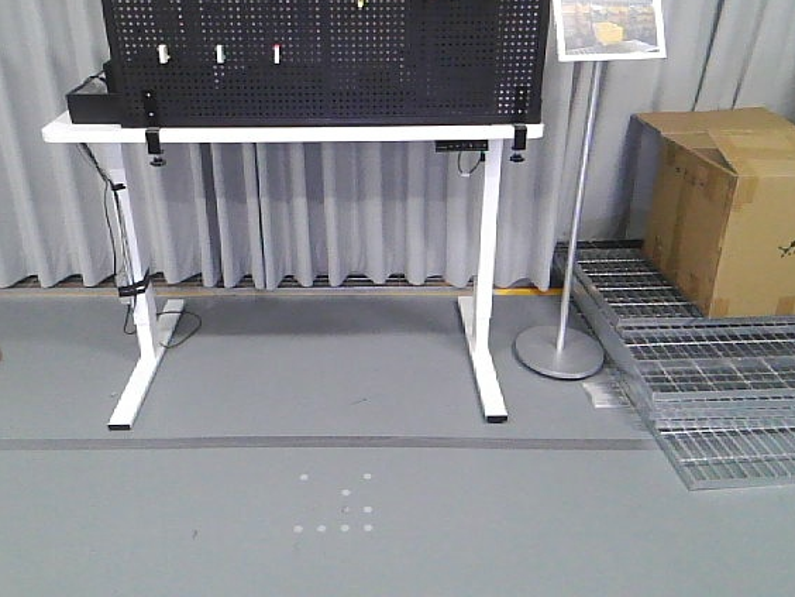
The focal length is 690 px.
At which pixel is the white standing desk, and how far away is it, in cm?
(150, 312), 216.3 cm
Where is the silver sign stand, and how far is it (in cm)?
(596, 21), 179.6 cm
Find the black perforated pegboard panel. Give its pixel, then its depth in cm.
(227, 21), 154.7 cm
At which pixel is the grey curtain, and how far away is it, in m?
(14, 206), 2.564 m
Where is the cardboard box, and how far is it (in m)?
(736, 205), 1.920 m
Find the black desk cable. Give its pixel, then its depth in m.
(113, 249), 2.655 m
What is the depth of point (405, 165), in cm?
244.9
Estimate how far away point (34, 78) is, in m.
2.35
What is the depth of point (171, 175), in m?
2.46
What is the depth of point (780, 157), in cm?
195.0
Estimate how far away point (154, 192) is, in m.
2.51
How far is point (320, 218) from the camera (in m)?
2.55
